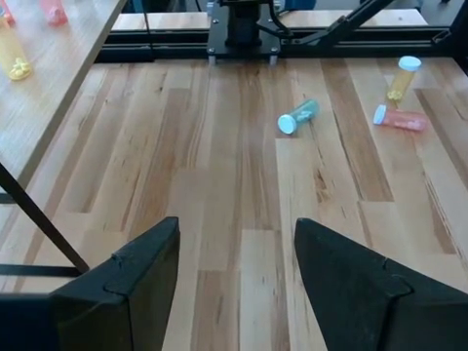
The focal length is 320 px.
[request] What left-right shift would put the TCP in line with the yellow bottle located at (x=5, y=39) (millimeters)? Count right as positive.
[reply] -190
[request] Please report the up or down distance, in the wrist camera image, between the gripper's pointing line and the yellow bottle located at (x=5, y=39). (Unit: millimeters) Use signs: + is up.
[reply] +76
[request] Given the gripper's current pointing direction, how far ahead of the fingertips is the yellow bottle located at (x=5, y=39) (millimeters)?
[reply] 195
